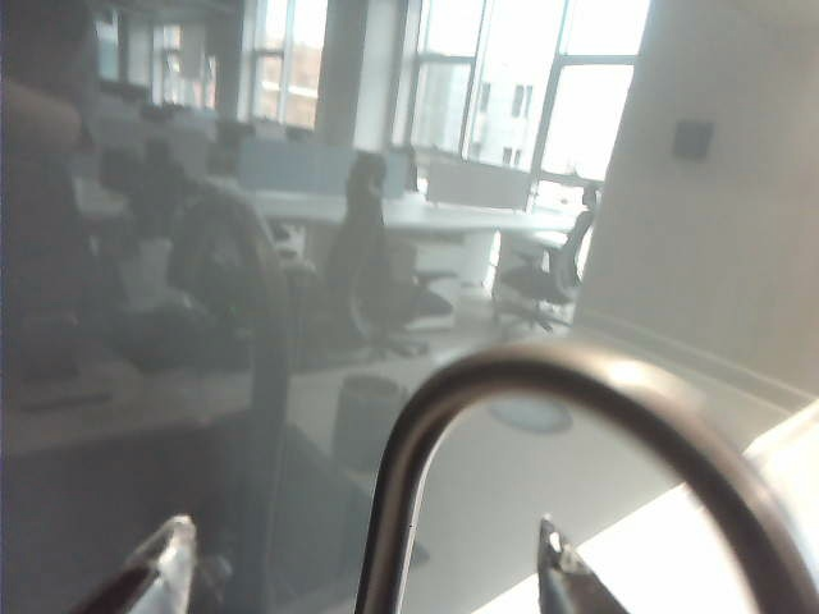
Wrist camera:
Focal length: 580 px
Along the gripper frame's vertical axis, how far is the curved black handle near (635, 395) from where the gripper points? The gripper should go 38 mm down.
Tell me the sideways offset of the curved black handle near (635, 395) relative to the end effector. About 78 mm to the right, I think.
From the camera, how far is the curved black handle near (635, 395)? 190 mm.
